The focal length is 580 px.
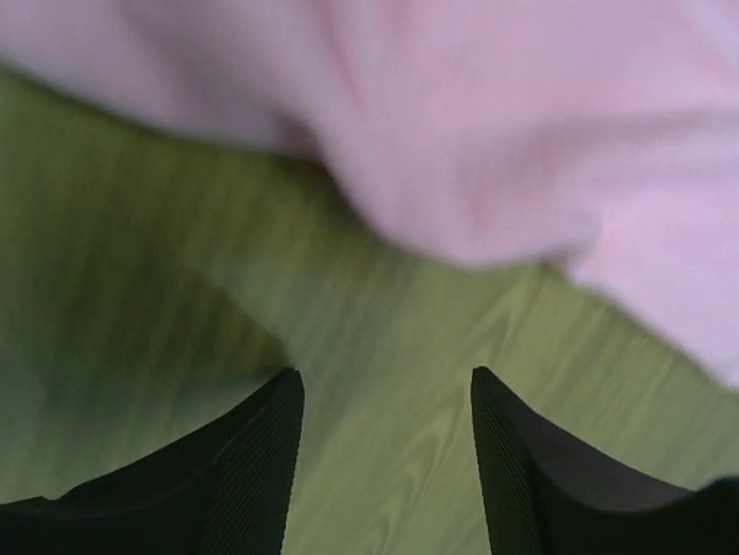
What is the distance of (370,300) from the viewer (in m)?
0.15

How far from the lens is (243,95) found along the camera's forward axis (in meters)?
0.11

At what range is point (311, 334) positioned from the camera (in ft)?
0.49

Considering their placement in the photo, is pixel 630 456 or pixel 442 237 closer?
pixel 442 237

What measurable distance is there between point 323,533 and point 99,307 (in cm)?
12.1

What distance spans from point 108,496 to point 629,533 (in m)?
0.06

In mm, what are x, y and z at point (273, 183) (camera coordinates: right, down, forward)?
(-20, -20, 125)

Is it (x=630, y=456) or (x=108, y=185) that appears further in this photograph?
(x=630, y=456)

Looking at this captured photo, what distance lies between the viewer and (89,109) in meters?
0.10

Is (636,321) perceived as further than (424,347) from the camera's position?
Yes

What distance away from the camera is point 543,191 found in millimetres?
162

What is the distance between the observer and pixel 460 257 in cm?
16.1

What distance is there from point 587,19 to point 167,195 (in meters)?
0.11

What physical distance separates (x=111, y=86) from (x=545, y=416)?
0.637ft

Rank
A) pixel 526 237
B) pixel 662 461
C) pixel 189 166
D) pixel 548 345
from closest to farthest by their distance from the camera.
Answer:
1. pixel 189 166
2. pixel 526 237
3. pixel 548 345
4. pixel 662 461

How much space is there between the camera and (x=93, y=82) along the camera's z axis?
0.10m

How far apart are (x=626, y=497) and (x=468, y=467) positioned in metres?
0.16

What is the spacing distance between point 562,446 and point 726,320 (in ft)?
0.73

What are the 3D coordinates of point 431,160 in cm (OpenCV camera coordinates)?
(1.5, -2.8, 13.9)

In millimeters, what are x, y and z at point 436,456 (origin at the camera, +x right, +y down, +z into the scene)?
(24, 66, 206)

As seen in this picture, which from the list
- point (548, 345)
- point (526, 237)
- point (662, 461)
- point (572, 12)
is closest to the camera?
point (572, 12)

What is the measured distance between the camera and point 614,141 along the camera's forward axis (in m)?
0.17

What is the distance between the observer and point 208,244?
0.12 metres
